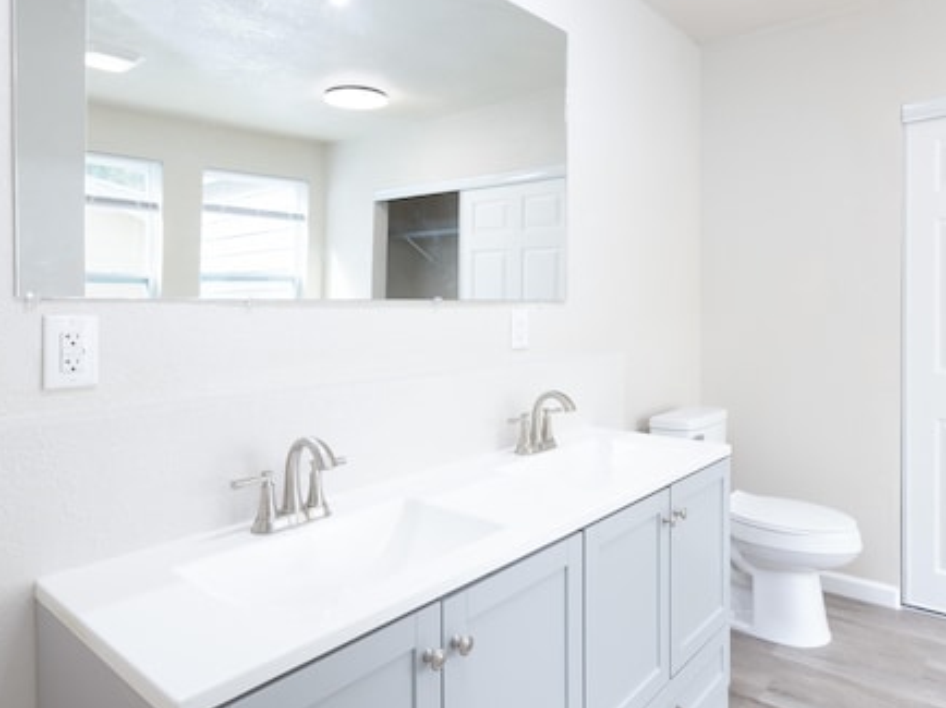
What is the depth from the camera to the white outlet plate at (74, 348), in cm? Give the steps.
Edges: (70, 314), (70, 390)
Physical span across the line of sight ≈ 12.2 cm
Apparent span = 390 − 314 = 76 px
Focal length ≈ 710 px
Depth = focal length × physical span / apparent span = 710 × 12.2 / 76 = 114.0 cm
